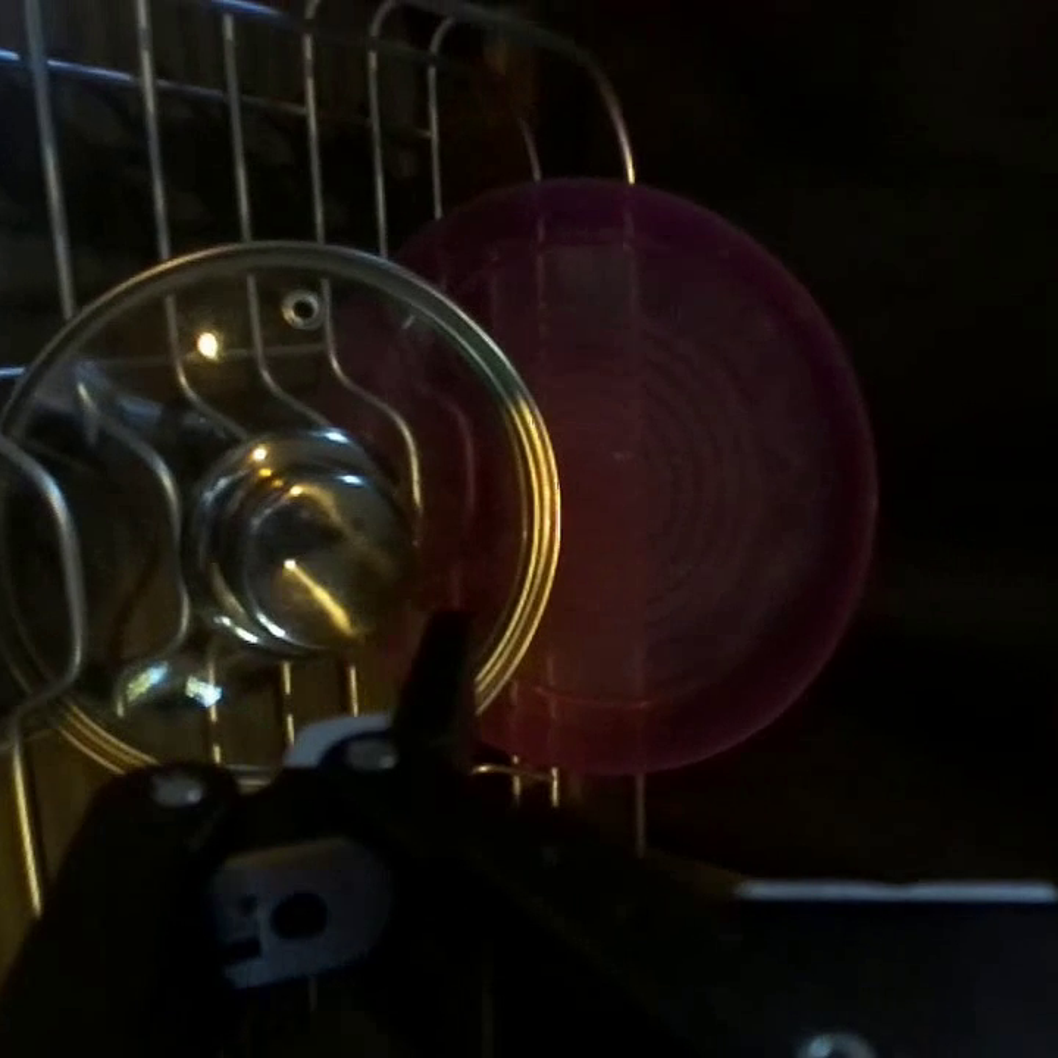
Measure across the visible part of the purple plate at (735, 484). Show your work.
Actual span ≈ 17.4 cm
Edge pixels: (606, 180), (709, 757)
Span in pixels = sqrt((709 - 606)^2 + (757 - 180)^2) = 586 px
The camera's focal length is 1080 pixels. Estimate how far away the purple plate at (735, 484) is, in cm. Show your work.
Depth = focal length * actual span / span in pixels = 1080 * 17.4 / 586 = 32.1 cm
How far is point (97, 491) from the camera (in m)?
0.30
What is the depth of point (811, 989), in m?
0.08
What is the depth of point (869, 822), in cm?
39.9
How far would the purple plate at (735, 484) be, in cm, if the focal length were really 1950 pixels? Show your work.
Depth = focal length * actual span / span in pixels = 1950 * 17.4 / 586 = 57.9 cm
